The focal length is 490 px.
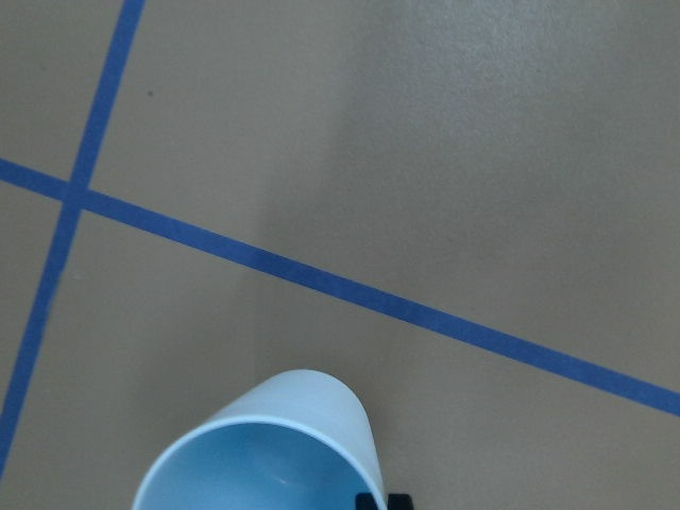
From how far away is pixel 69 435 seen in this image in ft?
0.792

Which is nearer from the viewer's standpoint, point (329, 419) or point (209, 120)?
point (329, 419)

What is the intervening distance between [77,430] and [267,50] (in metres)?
0.206

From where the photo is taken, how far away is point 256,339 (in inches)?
9.17

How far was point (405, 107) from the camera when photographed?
0.732 ft

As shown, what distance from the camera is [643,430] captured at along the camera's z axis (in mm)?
222

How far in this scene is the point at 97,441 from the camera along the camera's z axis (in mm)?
241

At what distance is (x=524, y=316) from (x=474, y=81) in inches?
4.28

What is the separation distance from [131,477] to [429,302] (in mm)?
169

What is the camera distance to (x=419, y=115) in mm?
223

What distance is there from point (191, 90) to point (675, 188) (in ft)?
0.733

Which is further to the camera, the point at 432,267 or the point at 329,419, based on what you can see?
the point at 432,267

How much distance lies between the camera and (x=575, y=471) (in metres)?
0.225

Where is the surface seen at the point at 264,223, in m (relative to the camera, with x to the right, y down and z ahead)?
(-0.036, -0.014, 0.230)

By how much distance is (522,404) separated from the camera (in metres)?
0.225

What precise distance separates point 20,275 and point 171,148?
9.8 cm

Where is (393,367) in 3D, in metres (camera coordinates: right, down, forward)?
(0.025, 0.053, 0.229)

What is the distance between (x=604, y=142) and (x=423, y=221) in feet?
0.285

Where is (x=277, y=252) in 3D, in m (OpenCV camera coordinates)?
(-0.029, 0.000, 0.230)

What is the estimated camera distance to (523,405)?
225 mm
